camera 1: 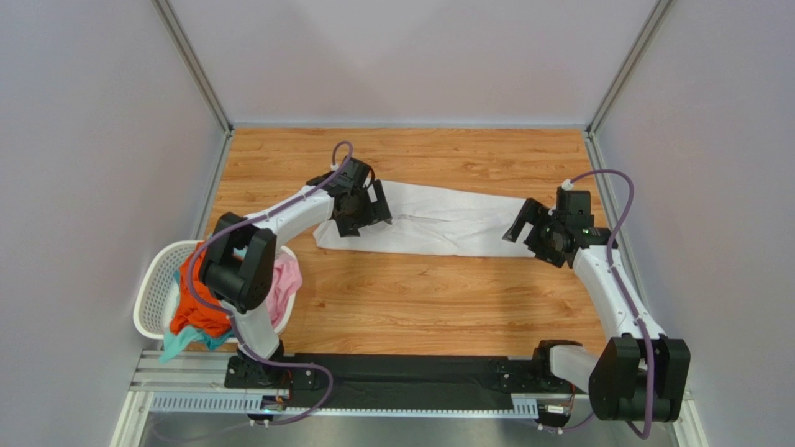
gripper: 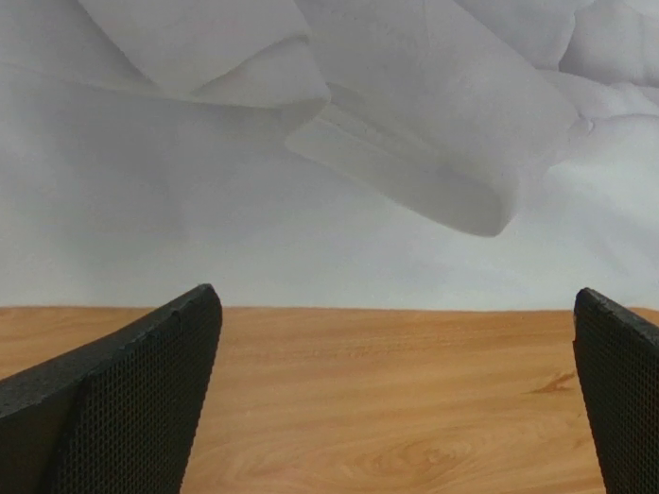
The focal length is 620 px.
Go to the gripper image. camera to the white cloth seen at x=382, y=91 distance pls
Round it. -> 17cm
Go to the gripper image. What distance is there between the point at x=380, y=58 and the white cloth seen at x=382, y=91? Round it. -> 1cm
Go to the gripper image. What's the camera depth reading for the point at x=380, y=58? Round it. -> 17cm
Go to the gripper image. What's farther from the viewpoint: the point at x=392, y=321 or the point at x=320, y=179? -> the point at x=392, y=321
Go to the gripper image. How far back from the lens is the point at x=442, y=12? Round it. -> 17cm
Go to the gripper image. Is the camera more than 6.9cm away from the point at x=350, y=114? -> yes
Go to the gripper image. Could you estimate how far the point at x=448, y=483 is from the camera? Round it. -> 30cm
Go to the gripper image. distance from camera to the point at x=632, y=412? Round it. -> 11cm
